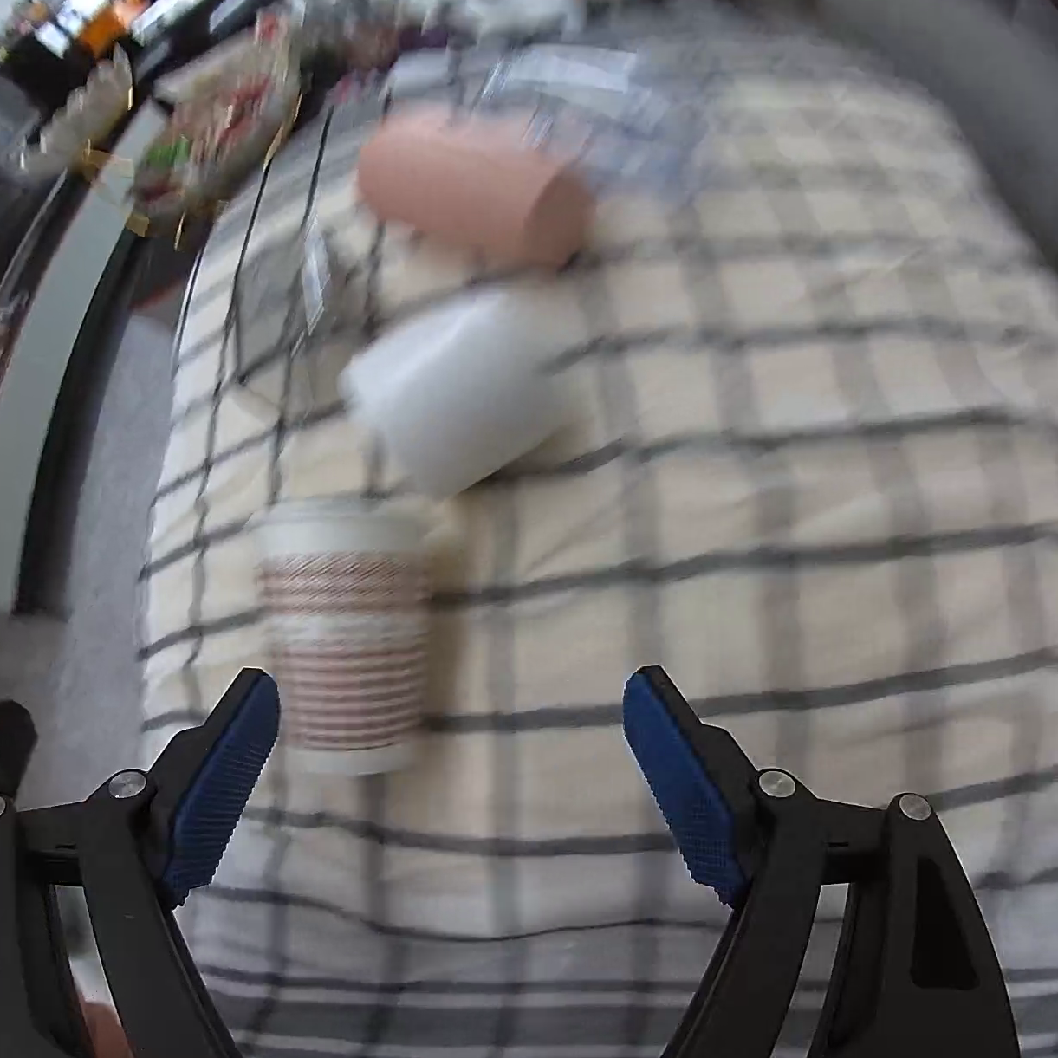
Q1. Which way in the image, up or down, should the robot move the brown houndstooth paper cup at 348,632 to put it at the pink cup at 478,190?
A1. up

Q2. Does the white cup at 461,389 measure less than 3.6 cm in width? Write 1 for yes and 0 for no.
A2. 0

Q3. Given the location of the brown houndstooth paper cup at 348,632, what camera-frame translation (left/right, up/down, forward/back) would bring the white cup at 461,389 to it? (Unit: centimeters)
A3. left 3.5, down 7.8, back 0.3

